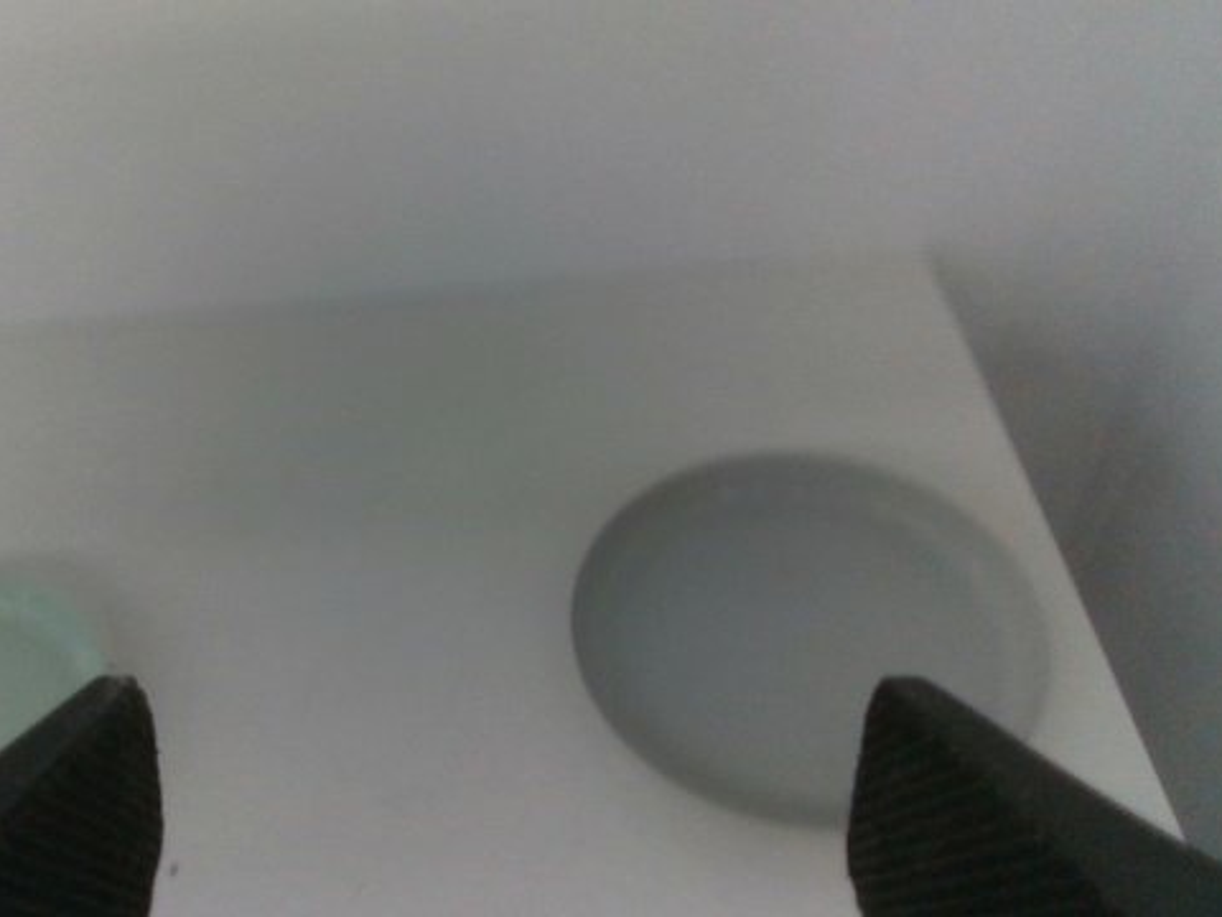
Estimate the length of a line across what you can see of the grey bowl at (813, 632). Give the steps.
True size ~ 18.1 cm
Edge pixels: (610, 723), (992, 537)
Apparent size = sqrt((992 - 610)**2 + (723 - 537)**2) = 425 px
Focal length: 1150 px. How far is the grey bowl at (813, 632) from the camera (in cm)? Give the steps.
Depth = focal length * true size / apparent size = 1150 * 18.1 / 425 = 49.0 cm
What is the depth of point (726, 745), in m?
0.449
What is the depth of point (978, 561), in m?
0.485
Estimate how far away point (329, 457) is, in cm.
58.8
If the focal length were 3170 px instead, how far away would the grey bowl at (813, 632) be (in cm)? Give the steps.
Depth = focal length * true size / apparent size = 3170 * 18.1 / 425 = 135.0 cm
